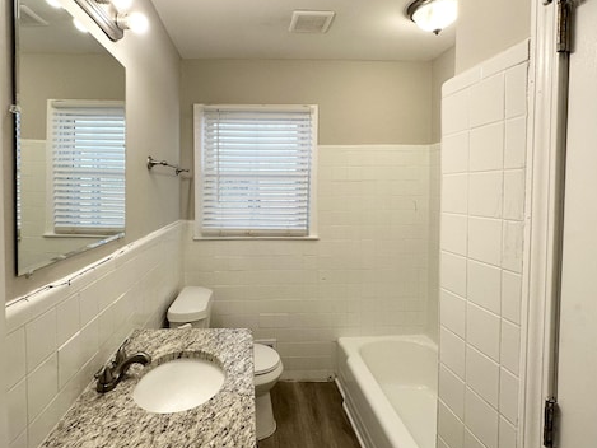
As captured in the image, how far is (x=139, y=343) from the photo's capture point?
54.4 inches

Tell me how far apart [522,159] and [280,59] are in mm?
2130

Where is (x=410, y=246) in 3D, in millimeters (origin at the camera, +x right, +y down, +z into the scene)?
(851, 159, 2795)

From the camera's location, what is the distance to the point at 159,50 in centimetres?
187

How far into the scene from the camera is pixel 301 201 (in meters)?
2.68

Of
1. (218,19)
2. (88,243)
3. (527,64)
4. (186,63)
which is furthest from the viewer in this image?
(186,63)

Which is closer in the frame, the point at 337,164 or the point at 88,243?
the point at 88,243

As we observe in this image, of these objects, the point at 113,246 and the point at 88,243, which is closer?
the point at 88,243

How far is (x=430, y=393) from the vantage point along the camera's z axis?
103 inches

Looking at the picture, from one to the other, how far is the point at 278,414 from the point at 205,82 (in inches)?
95.3

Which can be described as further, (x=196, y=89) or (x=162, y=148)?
(x=196, y=89)

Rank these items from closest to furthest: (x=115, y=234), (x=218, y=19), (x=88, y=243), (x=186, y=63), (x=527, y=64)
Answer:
(x=527, y=64) < (x=88, y=243) < (x=115, y=234) < (x=218, y=19) < (x=186, y=63)

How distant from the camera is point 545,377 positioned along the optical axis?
2.73 ft

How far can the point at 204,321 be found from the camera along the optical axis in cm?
206

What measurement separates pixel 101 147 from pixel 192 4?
44.7 inches

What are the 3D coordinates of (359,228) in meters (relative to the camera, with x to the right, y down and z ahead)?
(0.46, 0.02, 2.74)

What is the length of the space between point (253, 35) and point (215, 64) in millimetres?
486

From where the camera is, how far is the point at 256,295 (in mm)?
2653

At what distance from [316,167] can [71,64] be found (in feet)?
6.30

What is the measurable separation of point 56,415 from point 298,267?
6.31ft

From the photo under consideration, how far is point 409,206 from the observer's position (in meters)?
2.76

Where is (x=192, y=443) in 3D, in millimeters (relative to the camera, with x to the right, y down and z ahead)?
(-270, 543, 862)

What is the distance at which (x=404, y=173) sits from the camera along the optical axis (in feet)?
9.00
